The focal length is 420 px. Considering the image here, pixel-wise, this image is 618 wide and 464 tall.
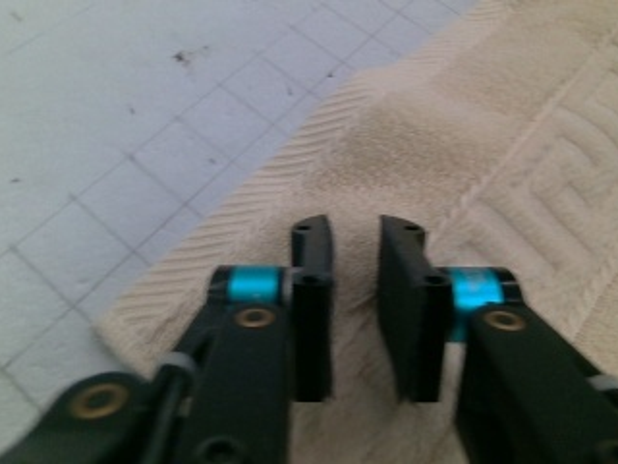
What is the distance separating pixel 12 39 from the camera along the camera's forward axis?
0.142m

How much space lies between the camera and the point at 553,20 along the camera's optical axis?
187mm

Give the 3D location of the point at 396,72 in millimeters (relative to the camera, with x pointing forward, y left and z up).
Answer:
(159, -33, 61)

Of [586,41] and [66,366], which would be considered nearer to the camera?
[66,366]

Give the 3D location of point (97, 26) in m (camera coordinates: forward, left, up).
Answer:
(0.149, 0.075, 0.073)

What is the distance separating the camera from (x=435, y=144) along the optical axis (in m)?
0.140

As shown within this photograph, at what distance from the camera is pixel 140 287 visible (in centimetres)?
11.3

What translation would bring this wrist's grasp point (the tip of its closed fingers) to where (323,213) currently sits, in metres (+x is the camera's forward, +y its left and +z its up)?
(0.000, 0.007, 0.012)

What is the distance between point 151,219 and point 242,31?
0.082 meters

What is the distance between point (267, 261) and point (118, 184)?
0.056 meters

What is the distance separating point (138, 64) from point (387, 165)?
9.2 centimetres

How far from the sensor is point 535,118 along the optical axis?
15.9cm

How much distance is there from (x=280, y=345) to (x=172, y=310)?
0.056m

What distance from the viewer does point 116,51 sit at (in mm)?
145

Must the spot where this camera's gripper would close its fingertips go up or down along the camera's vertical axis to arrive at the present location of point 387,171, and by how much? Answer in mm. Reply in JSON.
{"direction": "up", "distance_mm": 26}

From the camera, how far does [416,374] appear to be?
7.9 cm

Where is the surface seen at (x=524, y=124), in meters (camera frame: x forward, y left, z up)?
(0.156, -0.081, 0.040)

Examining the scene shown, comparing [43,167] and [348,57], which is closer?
[43,167]

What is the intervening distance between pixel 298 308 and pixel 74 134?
0.099 metres

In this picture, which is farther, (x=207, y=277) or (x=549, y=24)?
(x=549, y=24)

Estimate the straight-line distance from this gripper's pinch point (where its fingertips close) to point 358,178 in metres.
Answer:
0.026

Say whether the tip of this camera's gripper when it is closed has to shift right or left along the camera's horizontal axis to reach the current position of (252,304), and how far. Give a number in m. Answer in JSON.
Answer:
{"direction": "left", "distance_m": 0.020}

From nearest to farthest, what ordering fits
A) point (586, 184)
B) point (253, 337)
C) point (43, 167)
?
point (253, 337)
point (43, 167)
point (586, 184)

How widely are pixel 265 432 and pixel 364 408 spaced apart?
4.8 centimetres

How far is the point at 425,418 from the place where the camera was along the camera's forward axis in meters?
0.091

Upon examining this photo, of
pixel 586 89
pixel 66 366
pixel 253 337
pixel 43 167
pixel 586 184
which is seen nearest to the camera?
pixel 253 337

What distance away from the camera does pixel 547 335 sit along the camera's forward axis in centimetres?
6.5
